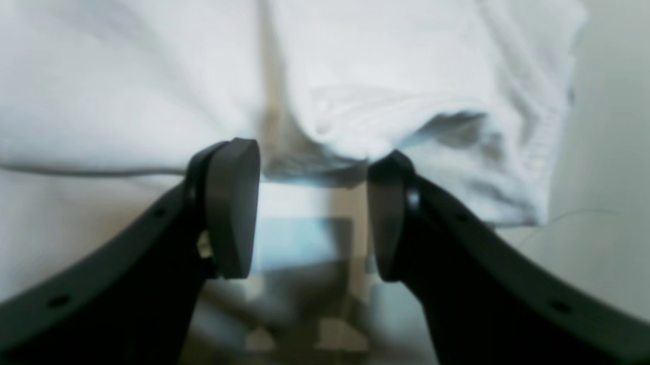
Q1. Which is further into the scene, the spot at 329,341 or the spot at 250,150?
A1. The farther one is the spot at 329,341.

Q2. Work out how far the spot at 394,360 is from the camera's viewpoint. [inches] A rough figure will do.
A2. Roughly 5 inches from the viewpoint.

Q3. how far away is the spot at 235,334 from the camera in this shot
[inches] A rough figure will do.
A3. It's roughly 5 inches from the lens.

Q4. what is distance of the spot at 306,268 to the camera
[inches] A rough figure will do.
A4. The camera is 5 inches from the spot at 306,268.

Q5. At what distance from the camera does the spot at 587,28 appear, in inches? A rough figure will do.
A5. Roughly 5 inches.

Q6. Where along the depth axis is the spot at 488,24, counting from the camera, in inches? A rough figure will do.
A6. Around 5 inches.

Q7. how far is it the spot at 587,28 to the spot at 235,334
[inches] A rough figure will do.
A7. roughly 7 inches

